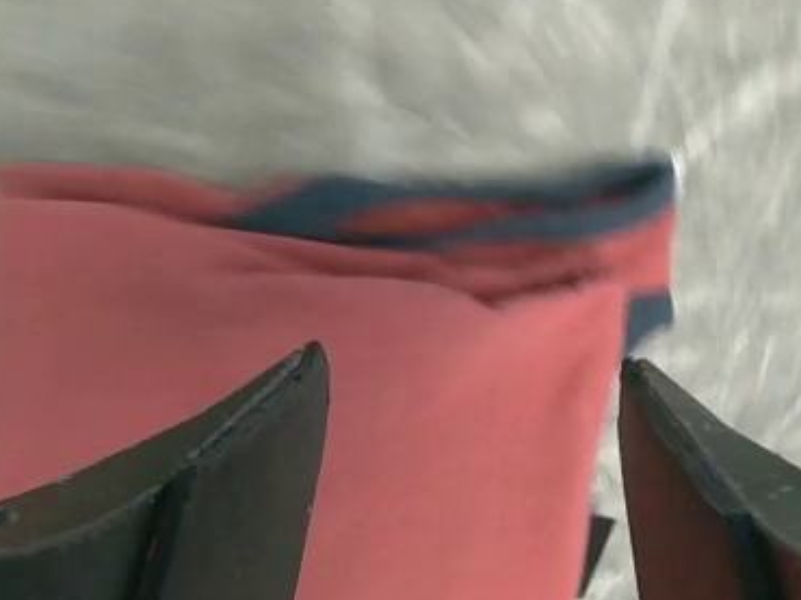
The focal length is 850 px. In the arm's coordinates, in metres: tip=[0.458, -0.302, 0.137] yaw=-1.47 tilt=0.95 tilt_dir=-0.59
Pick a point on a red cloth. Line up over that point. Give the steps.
Red cloth: at (122, 304)
Where the gripper would land: (231, 278)
Gap right in the picture ≈ -0.026 m
Gap up in the picture ≈ -0.003 m
Picture right, in the arm's axes = (cos(yaw), sin(yaw)) = (cos(-1.47), sin(-1.47)) = (0.101, -0.995)
Picture up, in the arm's axes = (-sin(yaw), cos(yaw)) = (0.995, 0.101)
Move = gap right · picture right + gap up · picture up = -0.026 · (0.101, -0.995) + (-0.003) · (0.995, 0.101) = (-0.006, 0.026) m
Goal = tip + move = (0.458, -0.302) + (-0.006, 0.026) = (0.452, -0.276) m
Length of the move = √((-0.006)² + 0.026²) = 0.027 m
Already lined up (within 0.02 m)? 0.027 ≥ 0.02, so no
